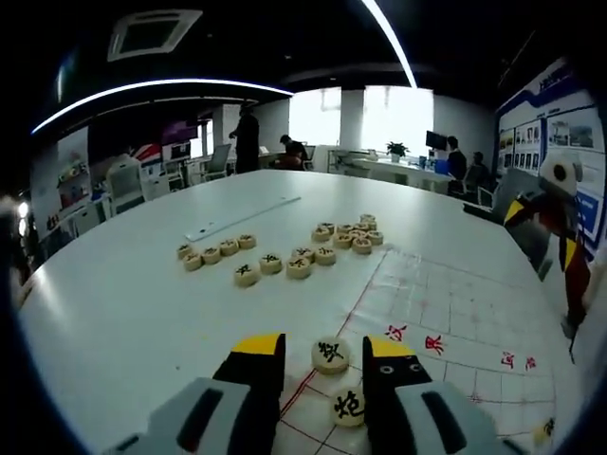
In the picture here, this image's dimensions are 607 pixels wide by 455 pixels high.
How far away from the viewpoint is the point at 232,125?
498.0 centimetres

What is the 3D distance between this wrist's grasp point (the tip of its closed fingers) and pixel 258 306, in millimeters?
73

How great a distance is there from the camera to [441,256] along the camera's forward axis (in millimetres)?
256

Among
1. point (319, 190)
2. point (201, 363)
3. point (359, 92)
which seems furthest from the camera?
point (359, 92)

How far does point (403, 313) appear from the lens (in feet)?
0.546

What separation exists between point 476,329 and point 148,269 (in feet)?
1.329

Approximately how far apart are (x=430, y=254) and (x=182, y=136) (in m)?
3.216

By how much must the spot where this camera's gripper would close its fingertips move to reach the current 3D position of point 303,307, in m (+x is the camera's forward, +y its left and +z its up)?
(0.052, 0.011, -0.006)

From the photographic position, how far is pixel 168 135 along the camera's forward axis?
1954 millimetres

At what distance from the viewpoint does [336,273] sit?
22.3 centimetres

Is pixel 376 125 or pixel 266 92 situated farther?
pixel 266 92

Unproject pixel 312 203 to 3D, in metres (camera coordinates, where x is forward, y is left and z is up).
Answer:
(0.459, 0.013, 0.098)

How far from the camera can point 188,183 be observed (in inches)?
119.04

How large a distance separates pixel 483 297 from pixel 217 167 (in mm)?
2560

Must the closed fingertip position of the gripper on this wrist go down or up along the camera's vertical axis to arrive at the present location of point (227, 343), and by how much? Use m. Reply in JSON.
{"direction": "down", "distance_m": 0.028}

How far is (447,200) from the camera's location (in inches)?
23.50

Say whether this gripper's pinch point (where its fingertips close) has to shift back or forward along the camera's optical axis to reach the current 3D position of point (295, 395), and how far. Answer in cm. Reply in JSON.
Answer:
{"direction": "back", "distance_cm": 2.3}

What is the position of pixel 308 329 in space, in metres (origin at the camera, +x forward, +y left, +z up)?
(0.153, 0.008, -0.069)

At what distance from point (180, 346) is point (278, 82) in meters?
5.657

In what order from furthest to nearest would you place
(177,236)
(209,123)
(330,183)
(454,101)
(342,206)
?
(209,123) → (454,101) → (330,183) → (342,206) → (177,236)

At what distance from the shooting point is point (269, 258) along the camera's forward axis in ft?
0.745

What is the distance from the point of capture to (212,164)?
2131mm

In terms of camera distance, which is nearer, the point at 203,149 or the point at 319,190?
the point at 319,190

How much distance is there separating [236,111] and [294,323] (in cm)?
687.3

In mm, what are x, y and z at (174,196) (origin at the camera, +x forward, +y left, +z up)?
(599, 540, 184)

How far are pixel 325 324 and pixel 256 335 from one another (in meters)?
0.058

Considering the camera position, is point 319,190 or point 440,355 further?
point 319,190
